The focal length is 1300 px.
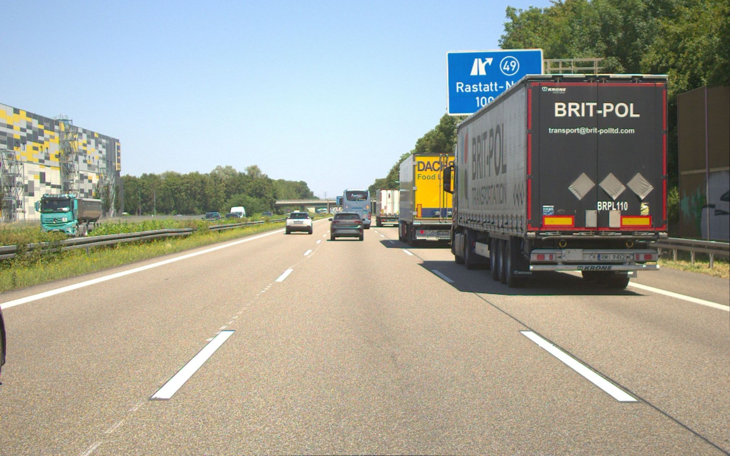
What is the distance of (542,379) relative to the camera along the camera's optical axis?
39.3 feet

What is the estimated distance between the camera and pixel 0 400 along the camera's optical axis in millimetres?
10519

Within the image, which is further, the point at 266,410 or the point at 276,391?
the point at 276,391

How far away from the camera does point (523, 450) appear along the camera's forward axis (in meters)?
8.40

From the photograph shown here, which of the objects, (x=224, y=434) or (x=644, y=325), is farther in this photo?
(x=644, y=325)

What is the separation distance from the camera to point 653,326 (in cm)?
1765

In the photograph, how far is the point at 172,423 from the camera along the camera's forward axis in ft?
30.9

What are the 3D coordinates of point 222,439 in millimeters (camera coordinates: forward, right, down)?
(8884, -955, 1464)

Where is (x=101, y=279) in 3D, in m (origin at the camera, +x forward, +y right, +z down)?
(28.03, -5.61, 1.20)

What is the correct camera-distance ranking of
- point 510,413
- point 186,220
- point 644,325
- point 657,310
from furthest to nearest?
point 186,220 > point 657,310 > point 644,325 > point 510,413

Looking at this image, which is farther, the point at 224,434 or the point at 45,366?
the point at 45,366

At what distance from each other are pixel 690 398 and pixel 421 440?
3086 millimetres

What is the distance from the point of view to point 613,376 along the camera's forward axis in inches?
481

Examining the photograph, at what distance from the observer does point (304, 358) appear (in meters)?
13.6

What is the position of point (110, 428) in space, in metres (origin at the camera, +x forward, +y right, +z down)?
(9.17, -1.77, 1.44)

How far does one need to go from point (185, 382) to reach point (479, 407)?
2845 millimetres

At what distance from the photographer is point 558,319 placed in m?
18.7

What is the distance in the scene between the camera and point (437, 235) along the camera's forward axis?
5353 centimetres

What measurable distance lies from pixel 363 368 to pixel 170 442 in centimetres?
430

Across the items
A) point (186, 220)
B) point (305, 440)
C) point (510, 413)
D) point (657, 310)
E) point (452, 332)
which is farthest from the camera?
point (186, 220)

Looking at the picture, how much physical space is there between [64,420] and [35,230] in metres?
23.6

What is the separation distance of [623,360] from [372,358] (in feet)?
8.68

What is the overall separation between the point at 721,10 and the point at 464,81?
14.9m
